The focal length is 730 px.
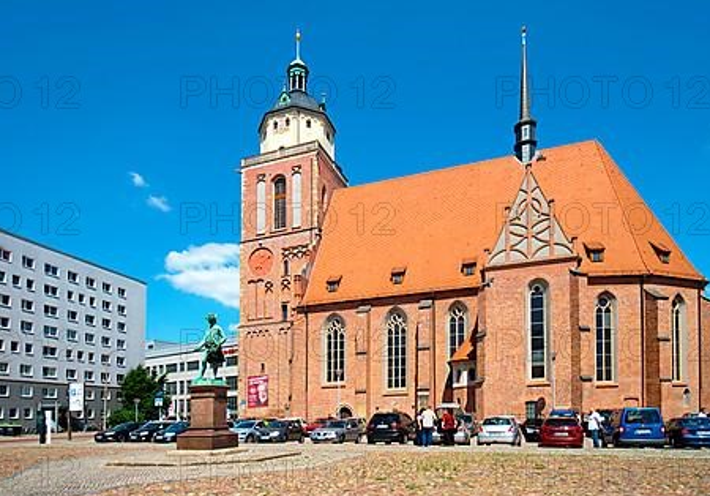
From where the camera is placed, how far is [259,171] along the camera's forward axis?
5631cm

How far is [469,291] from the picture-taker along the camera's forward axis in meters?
44.8

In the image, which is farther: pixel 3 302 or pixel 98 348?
pixel 98 348

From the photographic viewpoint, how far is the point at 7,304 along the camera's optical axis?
212 ft

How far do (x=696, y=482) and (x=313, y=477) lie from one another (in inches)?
278

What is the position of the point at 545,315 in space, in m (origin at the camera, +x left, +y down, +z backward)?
(-10.30, 3.65, -39.69)

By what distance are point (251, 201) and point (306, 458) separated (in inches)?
1498

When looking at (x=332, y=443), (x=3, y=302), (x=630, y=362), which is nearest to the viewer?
(x=332, y=443)

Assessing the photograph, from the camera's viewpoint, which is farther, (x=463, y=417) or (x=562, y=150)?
(x=562, y=150)

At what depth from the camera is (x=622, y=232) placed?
141ft

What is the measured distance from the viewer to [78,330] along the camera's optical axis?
74.4 metres

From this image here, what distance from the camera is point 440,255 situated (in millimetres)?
48103

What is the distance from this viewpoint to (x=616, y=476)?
557 inches

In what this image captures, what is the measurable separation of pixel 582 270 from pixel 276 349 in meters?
22.3

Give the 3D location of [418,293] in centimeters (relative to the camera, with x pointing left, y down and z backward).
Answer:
(-408, 289, -4665)

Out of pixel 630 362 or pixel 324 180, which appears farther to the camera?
pixel 324 180

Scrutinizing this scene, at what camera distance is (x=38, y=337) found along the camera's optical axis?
68149 mm

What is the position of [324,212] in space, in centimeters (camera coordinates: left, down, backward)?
(235, -269, -5554)

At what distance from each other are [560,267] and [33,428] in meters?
49.7

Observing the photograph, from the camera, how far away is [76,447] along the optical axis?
102 ft

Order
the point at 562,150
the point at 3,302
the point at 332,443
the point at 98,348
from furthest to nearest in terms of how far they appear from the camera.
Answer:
the point at 98,348
the point at 3,302
the point at 562,150
the point at 332,443

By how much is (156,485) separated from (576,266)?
101 ft

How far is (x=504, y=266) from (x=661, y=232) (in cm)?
1117
